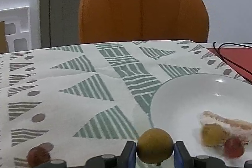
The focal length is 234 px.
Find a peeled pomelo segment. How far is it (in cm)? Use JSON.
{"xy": [237, 125], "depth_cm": 27.8}
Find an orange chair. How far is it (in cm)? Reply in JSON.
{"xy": [143, 5], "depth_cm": 75.6}
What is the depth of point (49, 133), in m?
0.25
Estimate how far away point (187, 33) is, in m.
0.81
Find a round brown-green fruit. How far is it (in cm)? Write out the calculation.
Pixel: (154, 145)
Edges: (153, 164), (157, 128)
Size in pixels = sqrt((157 - 153)**2 + (164 - 128)**2) = 36 px
True size ~ 2.3 cm
Distance = focal length * true size / size in pixels = 234 * 2.3 / 36 = 14.9 cm
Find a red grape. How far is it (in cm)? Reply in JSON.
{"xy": [233, 147], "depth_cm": 24.5}
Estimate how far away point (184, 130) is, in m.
0.28
